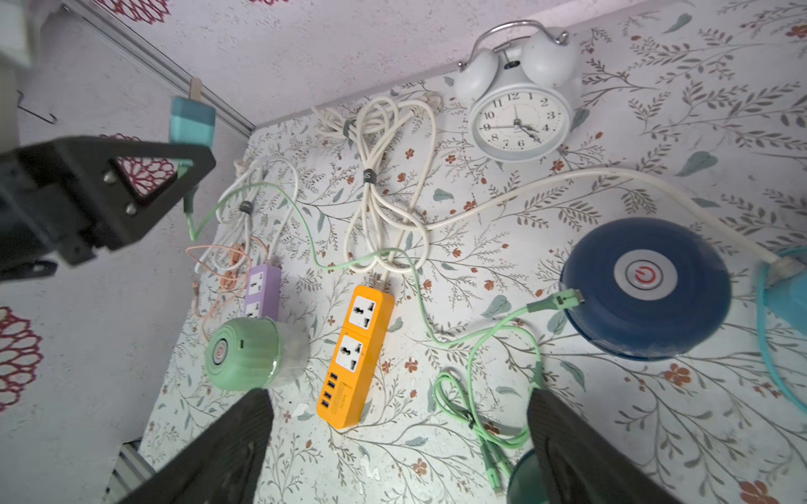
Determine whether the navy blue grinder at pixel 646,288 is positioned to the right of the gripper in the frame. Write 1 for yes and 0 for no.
1
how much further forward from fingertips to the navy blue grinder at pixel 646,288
Along the gripper's pointing direction, the navy blue grinder at pixel 646,288 lies ahead of the fingertips by 8.0cm.
